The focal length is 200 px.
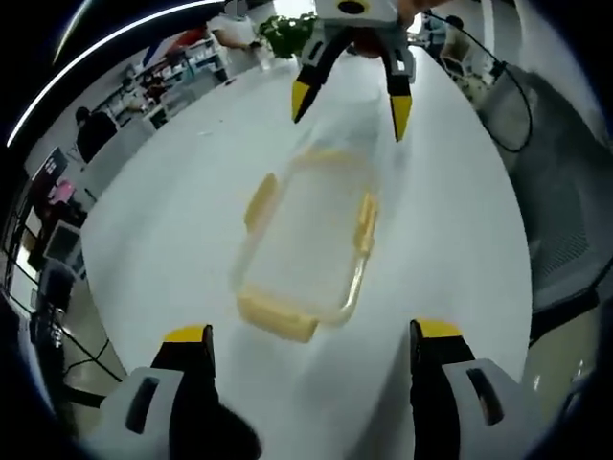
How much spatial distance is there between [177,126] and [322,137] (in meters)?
0.64

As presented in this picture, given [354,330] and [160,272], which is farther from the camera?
[160,272]

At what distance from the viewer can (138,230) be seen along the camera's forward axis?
0.26 m

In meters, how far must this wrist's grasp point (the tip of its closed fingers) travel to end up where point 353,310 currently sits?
0.04

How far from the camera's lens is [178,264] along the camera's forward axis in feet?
0.65

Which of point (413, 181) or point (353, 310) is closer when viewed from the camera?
point (353, 310)

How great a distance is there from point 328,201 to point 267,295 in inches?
4.25

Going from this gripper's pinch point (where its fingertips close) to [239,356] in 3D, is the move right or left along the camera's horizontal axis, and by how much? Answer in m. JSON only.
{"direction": "left", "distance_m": 0.056}

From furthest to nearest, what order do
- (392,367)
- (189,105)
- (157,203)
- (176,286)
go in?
1. (189,105)
2. (157,203)
3. (176,286)
4. (392,367)

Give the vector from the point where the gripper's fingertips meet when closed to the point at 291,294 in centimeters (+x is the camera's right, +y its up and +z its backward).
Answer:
(-1.4, -0.1, -3.4)

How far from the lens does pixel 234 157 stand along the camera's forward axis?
0.29 metres

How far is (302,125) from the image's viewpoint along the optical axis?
310mm

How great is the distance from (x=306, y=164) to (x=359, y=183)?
0.242ft

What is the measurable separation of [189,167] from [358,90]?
0.40m

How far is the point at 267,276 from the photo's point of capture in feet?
0.56

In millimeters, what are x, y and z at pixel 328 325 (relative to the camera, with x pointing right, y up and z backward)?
(12, -70, -140)

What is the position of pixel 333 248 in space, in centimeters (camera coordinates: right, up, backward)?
(1.9, -1.5, -17.5)

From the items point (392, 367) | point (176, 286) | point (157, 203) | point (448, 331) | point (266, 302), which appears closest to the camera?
point (448, 331)

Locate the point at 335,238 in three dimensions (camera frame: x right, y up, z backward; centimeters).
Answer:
(2.1, -0.6, -18.0)

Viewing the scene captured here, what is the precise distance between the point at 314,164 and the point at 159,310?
0.840 ft

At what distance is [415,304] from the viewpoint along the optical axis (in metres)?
0.13

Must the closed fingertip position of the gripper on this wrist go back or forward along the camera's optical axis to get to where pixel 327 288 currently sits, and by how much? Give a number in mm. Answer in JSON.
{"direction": "forward", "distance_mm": 32}

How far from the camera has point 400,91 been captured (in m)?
0.15

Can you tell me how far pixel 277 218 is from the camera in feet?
0.67

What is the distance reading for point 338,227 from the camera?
0.18 meters

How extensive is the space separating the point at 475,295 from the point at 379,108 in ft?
1.09

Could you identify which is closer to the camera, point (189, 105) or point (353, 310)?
point (353, 310)
